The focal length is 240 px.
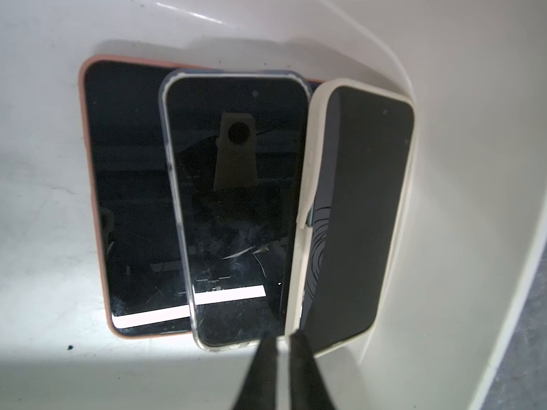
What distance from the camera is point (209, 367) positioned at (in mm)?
176

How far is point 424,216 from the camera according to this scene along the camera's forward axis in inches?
6.02

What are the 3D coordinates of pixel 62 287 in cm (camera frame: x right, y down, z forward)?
(-12.5, 4.6, 14.7)

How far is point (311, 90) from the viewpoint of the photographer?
0.125m

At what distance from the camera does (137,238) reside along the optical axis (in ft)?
0.445

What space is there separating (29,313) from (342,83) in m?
0.216

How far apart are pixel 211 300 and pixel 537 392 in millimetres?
379

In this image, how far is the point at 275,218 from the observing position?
141 millimetres

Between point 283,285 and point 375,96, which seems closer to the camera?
point 375,96

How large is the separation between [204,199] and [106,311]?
87 mm

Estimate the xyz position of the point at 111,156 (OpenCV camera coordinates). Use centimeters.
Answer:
(-8.1, -2.3, 12.3)

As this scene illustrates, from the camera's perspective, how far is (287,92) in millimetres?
123

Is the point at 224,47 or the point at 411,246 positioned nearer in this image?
the point at 224,47

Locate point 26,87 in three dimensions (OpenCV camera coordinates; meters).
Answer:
(-0.120, -0.053, 0.121)

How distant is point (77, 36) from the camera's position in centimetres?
11.9

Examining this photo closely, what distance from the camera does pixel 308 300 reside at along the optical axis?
0.143 metres

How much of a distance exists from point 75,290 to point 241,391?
0.139 metres

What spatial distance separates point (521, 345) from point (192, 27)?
0.384 meters

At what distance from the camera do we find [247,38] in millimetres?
129

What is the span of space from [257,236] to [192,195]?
42 mm

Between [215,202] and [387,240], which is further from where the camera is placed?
[387,240]
